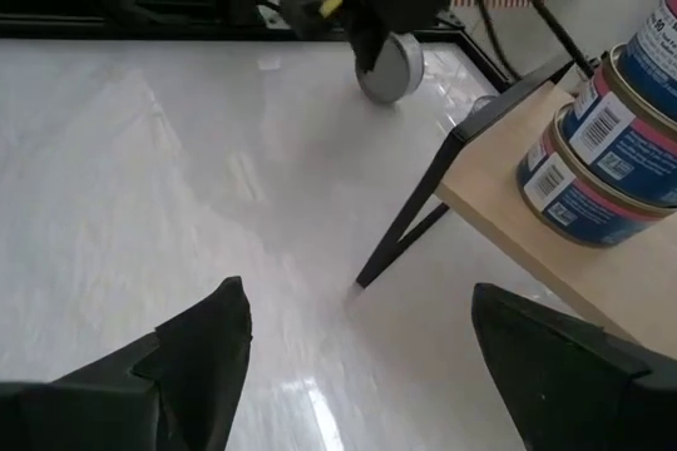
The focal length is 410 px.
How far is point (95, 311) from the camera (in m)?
0.30
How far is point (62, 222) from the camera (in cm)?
33.7
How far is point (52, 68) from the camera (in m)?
0.44
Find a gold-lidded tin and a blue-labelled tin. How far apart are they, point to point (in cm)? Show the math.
Gold-lidded tin: at (592, 213), depth ≈ 22.4 cm
Blue-labelled tin: at (658, 162), depth ≈ 19.0 cm
Gap in the image plane ≈ 2.5 cm
Depth gap = 22.4 - 19.0 = 3.4 cm
Straight-line distance = sqrt(gap in the image plane^2 + depth gap^2) = sqrt(2.5^2 + 3.4^2) = 4.2 cm
